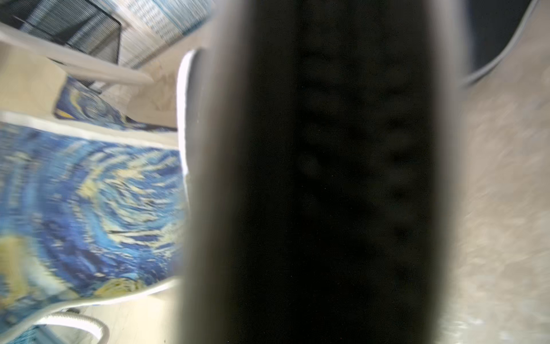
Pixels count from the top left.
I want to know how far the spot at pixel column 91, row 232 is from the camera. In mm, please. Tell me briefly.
Estimated at 168 mm.

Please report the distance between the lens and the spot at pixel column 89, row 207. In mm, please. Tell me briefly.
169 mm from the camera.

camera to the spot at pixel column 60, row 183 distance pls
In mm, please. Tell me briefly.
Roughly 160 mm.

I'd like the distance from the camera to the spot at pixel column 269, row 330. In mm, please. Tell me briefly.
The spot at pixel column 269, row 330 sits about 64 mm away.

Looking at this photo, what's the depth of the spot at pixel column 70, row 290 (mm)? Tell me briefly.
Close to 159 mm.

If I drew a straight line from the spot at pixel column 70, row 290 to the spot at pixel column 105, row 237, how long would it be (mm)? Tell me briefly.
approx 43 mm

